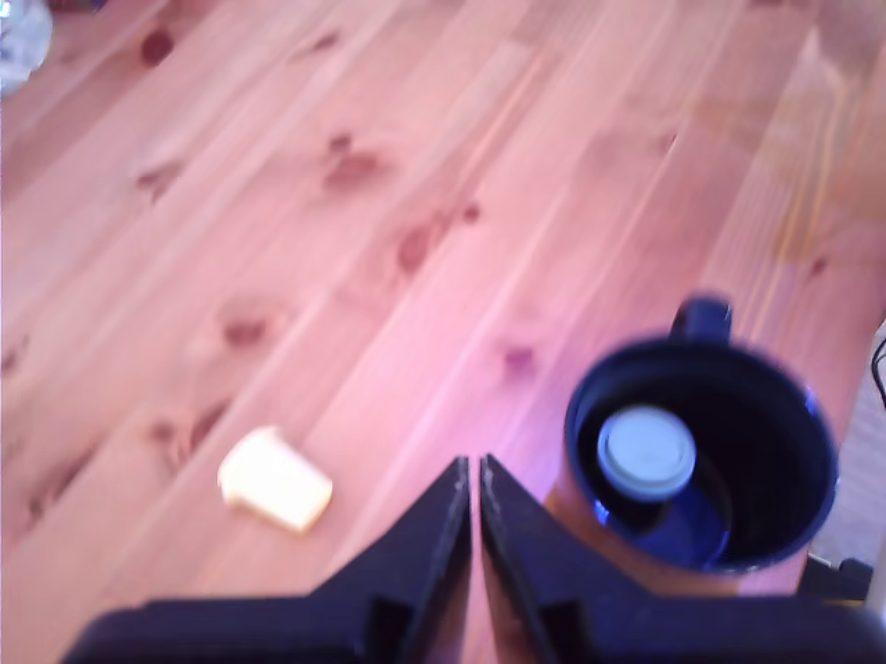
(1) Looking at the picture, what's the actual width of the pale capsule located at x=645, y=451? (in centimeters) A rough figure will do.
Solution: 4 centimeters
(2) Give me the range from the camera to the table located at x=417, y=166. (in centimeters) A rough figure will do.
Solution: 39 centimeters
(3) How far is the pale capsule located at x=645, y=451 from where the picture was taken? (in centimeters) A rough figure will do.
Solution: 24 centimeters
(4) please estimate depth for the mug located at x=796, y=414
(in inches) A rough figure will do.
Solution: 8 inches
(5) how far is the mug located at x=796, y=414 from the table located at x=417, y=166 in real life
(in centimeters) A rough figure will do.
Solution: 27 centimeters
